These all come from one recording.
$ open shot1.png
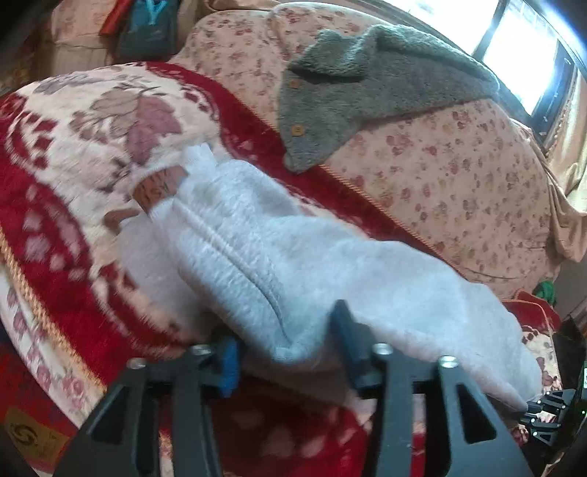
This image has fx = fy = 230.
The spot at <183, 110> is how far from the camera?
about 29.2 centimetres

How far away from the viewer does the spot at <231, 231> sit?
about 11.1 centimetres

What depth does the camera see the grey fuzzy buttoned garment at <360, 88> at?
about 37.9 centimetres

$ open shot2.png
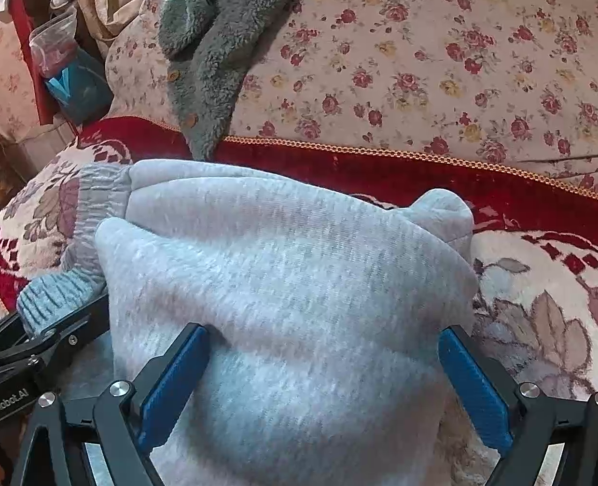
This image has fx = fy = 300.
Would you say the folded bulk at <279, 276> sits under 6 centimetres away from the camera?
no

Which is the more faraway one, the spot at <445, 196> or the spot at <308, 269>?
the spot at <445, 196>

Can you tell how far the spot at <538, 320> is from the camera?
about 16.8 centimetres

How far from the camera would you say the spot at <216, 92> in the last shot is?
about 43.8 centimetres

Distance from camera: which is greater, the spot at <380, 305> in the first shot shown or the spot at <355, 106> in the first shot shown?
the spot at <355, 106> in the first shot shown

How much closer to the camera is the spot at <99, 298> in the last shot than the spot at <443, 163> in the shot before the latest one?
29.9 centimetres

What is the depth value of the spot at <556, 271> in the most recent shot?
about 19.9 centimetres

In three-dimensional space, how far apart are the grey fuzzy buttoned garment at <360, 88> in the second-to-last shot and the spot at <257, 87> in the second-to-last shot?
about 23.0 centimetres

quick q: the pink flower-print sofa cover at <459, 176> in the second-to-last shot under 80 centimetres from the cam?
yes

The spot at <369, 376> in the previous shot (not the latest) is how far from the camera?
about 6.7 centimetres

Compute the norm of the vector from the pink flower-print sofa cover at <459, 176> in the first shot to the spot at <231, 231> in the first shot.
about 58.3 centimetres

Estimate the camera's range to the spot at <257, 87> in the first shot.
about 42.0 centimetres

